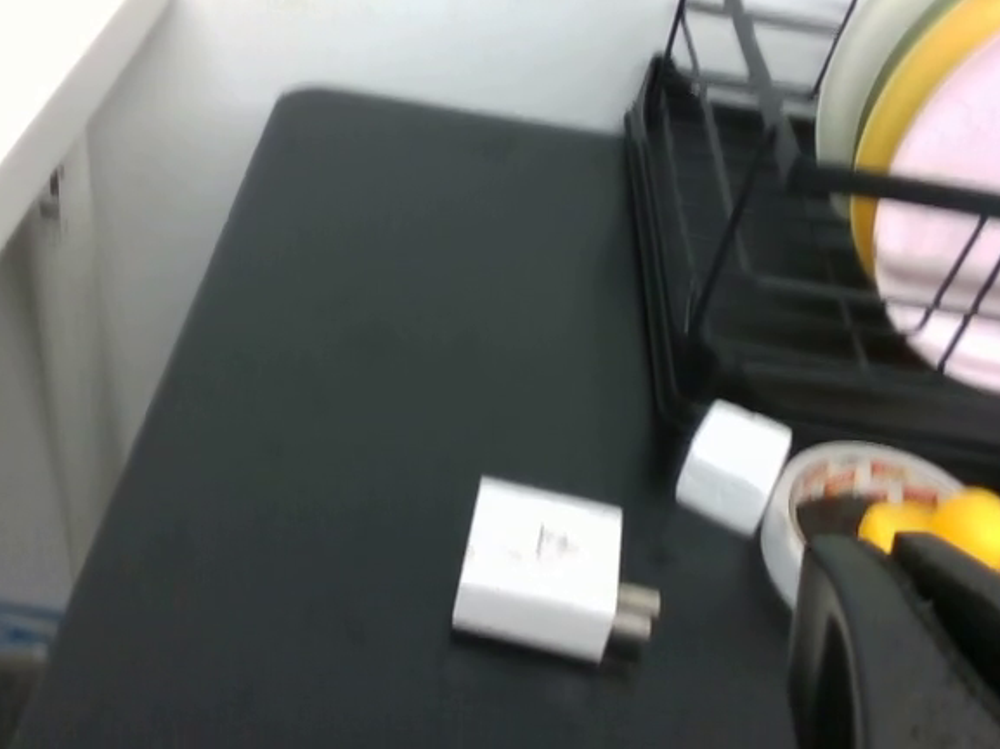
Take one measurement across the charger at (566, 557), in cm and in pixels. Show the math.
Physical size ≈ 5.3 cm
Edge pixels: (546, 649), (580, 500)
Size in the image = √((580 − 546)² + (649 − 500)²) = 153 px
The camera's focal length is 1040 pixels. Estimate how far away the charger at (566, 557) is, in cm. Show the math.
Distance from the camera = focal length × physical size / size in the image = 1040 × 5.3 / 153 = 36.0 cm
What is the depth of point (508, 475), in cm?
43.2
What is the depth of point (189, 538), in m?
0.38
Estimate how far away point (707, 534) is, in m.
0.42
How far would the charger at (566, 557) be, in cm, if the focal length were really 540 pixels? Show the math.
Distance from the camera = focal length × physical size / size in the image = 540 × 5.3 / 153 = 18.7 cm
